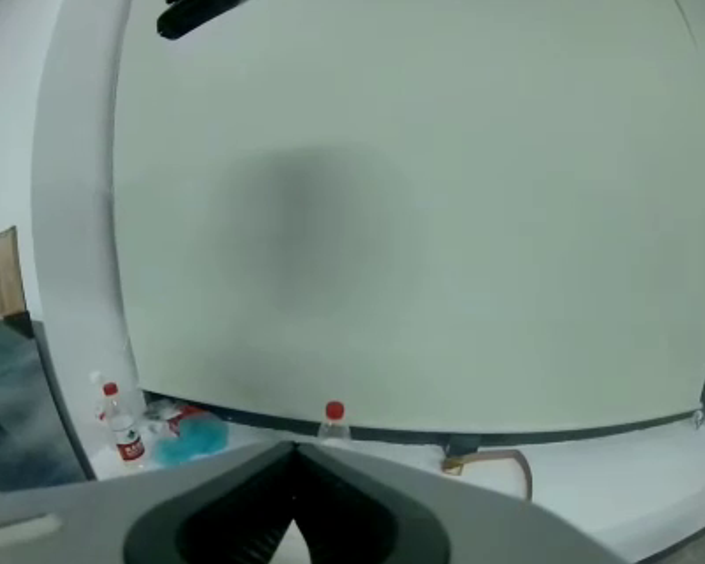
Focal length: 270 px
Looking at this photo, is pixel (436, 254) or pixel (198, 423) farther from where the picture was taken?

pixel (198, 423)

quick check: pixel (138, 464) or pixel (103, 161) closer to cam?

pixel (138, 464)

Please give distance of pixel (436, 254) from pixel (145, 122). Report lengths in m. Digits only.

0.733

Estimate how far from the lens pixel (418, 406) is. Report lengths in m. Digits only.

0.513

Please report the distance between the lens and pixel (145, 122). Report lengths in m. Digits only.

0.490

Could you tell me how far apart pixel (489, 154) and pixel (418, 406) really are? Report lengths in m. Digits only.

0.499

